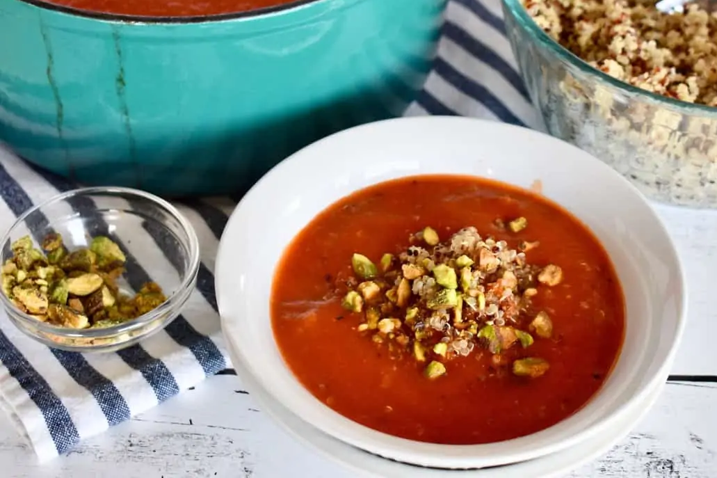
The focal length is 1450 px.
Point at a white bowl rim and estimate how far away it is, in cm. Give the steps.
Location: (419, 447)
Edges: (215, 267), (669, 360)
Size in pixels = √((669 - 215)² + (360 - 267)²) = 463 px
Physical size ≈ 21.3 cm
Distance = focal length · physical size / size in pixels = 1450 · 21.3 / 463 = 66.7 cm
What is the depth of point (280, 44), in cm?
74.3
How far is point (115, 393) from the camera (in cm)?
71.9
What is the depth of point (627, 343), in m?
0.711
